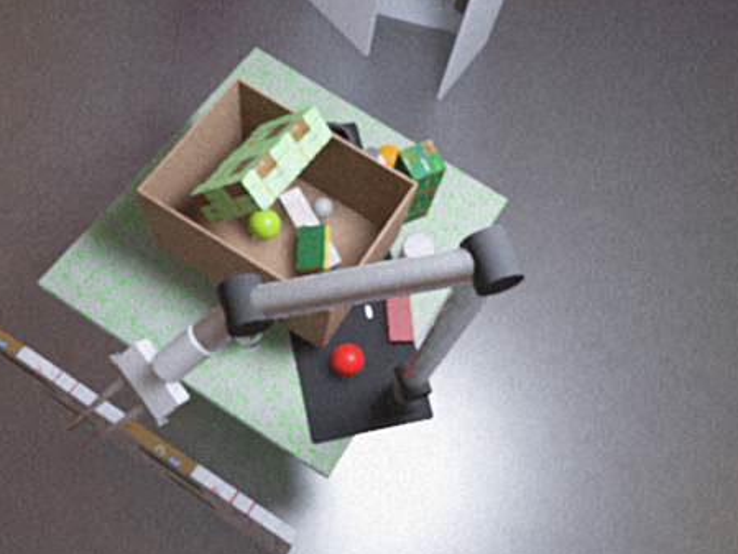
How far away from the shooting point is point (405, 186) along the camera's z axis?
4.424 feet

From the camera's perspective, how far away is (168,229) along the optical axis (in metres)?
1.325

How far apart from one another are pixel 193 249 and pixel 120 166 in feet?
3.447

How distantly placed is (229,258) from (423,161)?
411 millimetres

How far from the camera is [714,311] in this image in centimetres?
230.8

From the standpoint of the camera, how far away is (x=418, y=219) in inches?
60.94

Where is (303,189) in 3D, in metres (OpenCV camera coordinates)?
(-0.140, -0.186, 1.539)

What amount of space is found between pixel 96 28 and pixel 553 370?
73.64 inches

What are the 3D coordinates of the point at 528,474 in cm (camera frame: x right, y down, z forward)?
(45.4, 56.1, 202.3)

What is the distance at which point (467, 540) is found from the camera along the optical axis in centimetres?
193.1

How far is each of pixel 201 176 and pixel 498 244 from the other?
2.785 feet

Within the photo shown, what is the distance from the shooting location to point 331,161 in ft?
4.664

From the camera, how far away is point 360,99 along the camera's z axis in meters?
2.461

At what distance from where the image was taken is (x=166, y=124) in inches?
91.61

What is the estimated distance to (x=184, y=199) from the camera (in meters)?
1.447

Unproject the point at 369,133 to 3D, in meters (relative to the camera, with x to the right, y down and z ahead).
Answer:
(0.000, -0.321, 1.620)

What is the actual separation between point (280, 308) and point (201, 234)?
46.1 cm

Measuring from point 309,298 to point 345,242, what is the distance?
0.677 m
